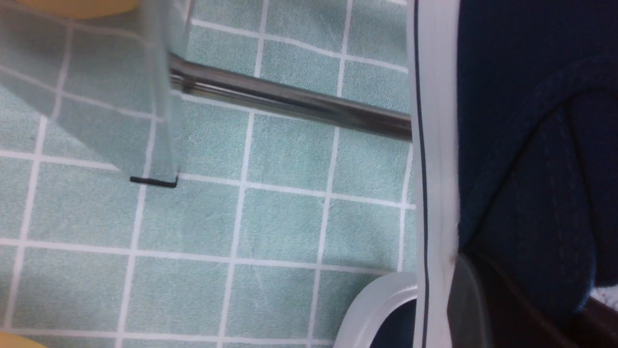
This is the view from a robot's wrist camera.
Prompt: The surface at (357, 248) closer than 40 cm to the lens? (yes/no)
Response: Yes.

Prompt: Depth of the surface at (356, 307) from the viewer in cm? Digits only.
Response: 24

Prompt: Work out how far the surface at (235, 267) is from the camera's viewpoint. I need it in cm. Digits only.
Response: 23

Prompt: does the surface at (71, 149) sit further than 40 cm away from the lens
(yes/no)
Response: No.

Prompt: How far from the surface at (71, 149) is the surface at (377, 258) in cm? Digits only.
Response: 17

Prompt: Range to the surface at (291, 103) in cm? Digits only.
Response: 24

